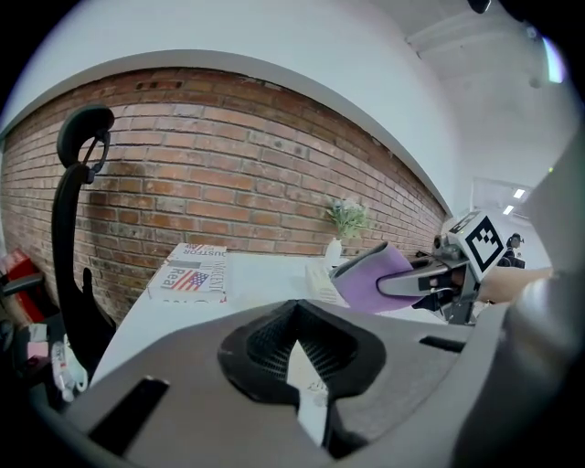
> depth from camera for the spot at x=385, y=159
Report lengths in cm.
70.0 centimeters
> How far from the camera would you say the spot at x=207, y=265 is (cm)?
33.0 centimeters
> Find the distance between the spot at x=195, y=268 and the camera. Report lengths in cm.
30.4 centimeters
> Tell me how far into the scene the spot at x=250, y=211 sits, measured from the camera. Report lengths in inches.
20.1 inches
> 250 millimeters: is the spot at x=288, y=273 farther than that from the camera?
yes
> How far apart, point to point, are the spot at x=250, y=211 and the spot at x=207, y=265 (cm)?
25.8 centimeters
